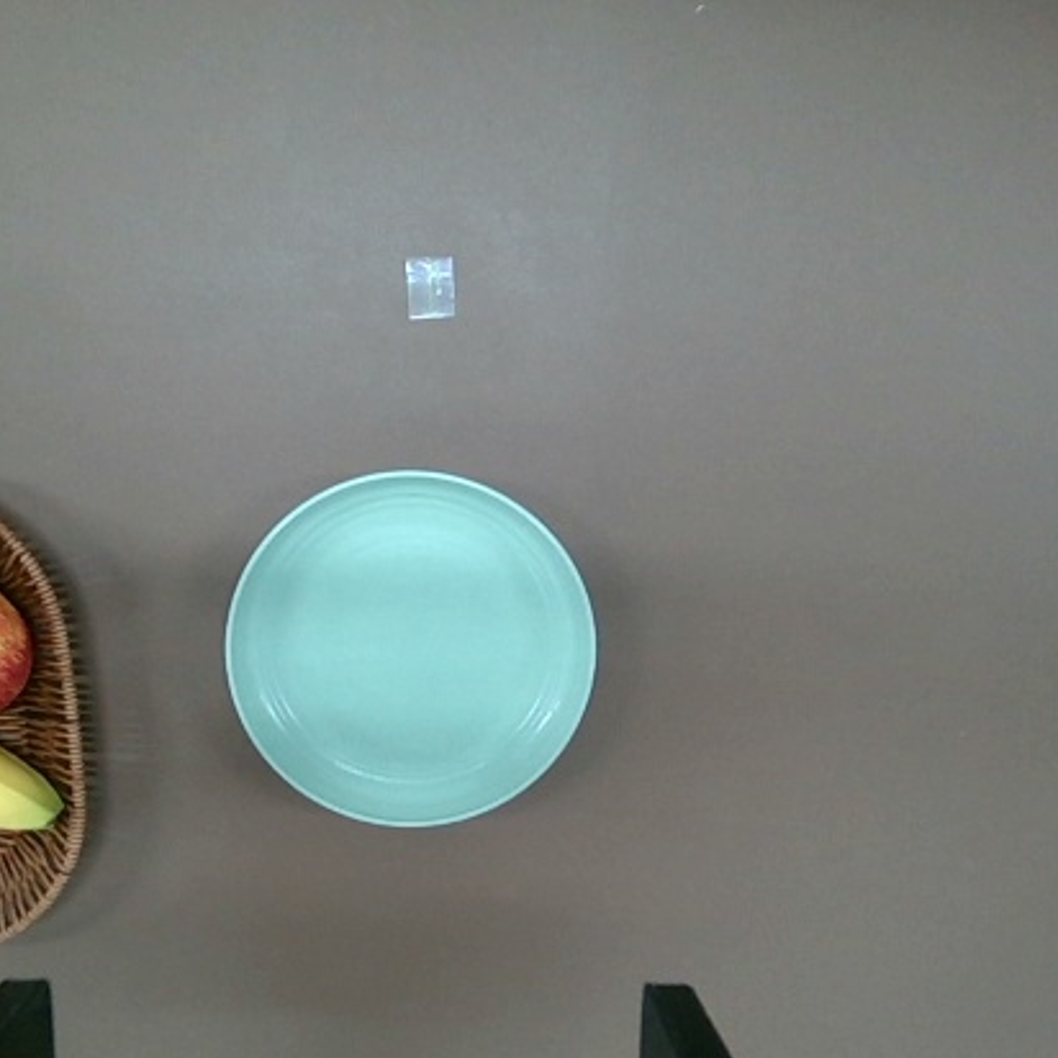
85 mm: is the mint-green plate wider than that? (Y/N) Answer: Y.
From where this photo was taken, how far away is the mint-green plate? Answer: Close to 554 mm.
